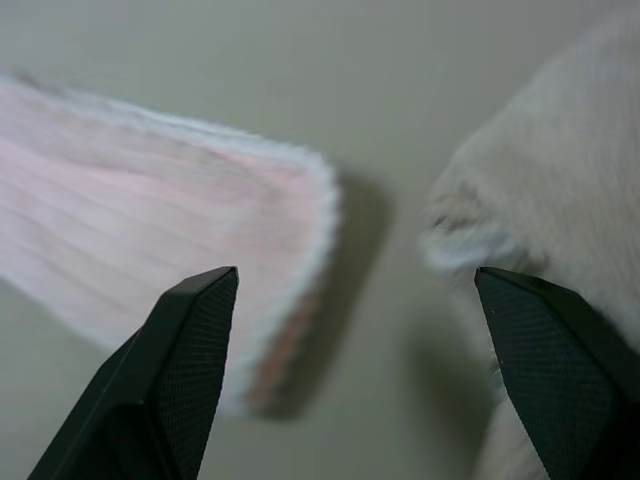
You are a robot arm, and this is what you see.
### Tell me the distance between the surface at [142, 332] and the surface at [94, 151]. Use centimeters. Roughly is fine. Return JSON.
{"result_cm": 20}

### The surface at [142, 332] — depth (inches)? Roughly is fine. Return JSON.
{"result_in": 3}

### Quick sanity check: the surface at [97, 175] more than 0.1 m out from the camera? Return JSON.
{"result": true}

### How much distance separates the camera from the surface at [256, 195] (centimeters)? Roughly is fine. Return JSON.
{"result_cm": 18}

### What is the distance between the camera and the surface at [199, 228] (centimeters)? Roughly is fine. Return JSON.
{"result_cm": 19}

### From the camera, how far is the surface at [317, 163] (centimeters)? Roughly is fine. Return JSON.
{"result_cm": 18}

